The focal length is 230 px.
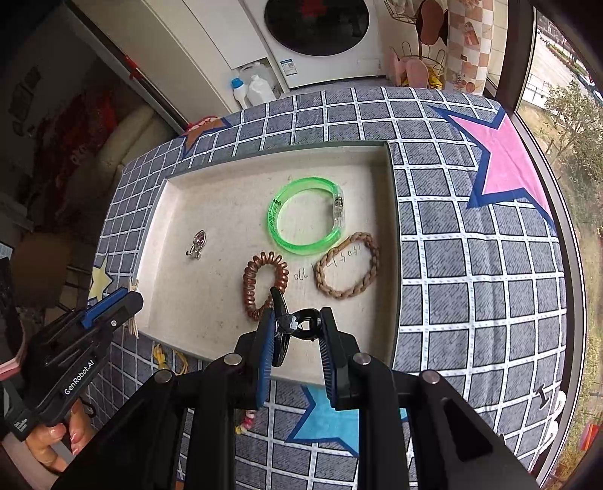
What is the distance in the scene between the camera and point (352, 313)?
181 millimetres

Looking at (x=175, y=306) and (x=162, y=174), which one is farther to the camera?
(x=162, y=174)

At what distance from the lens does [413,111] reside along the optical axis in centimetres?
22.2

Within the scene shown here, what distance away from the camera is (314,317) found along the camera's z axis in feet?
0.401

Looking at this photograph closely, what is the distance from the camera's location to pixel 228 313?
0.217m

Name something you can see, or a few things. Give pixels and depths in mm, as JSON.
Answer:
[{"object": "black hair clip", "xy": [292, 324], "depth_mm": 117}]

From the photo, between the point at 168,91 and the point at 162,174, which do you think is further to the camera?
the point at 168,91

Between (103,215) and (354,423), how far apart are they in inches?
65.79

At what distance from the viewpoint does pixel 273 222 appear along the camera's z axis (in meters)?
0.219

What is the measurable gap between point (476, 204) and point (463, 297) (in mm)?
94

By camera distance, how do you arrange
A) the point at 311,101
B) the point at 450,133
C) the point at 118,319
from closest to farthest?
the point at 118,319 < the point at 450,133 < the point at 311,101

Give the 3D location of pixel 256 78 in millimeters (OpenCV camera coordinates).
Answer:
(-207, -969, 968)

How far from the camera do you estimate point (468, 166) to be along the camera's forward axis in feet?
0.598

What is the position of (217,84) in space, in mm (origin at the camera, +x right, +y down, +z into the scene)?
(-388, -863, 877)

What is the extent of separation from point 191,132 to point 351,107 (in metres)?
0.282

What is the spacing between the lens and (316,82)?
1.061 m

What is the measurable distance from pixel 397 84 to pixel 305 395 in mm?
1339

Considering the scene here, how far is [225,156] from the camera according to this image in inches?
11.69
